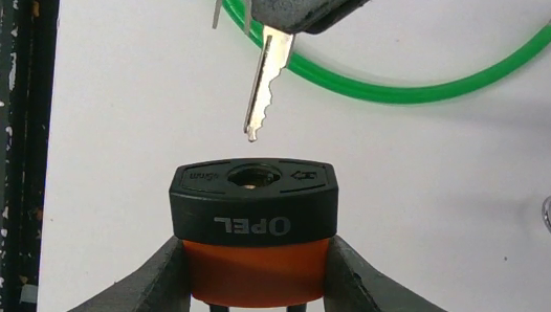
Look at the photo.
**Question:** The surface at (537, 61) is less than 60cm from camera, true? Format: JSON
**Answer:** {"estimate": true}

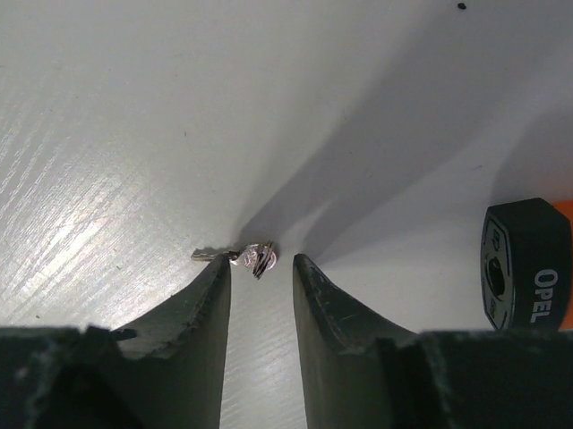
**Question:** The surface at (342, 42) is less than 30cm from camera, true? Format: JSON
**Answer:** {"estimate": true}

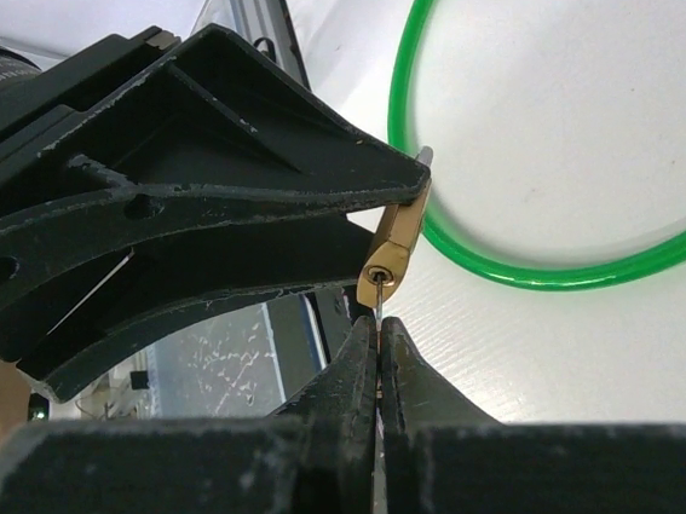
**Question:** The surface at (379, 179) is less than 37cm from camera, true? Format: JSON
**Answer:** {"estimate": true}

